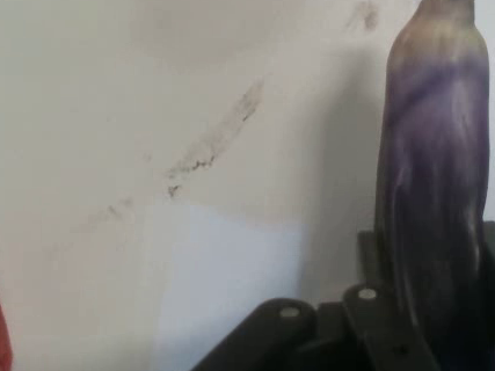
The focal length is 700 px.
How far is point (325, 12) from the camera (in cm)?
25.4
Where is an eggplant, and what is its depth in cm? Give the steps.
Position in the image: (435, 162)
Opposite edges: (378, 169), (488, 165)
Apparent span = √((488 - 378)² + (169 - 165)²) = 110 px
Physical span ≈ 2.6 cm
Distance = focal length · physical span / apparent span = 700 · 2.6 / 110 = 16.5 cm
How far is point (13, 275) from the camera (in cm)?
23.1
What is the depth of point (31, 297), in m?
0.231
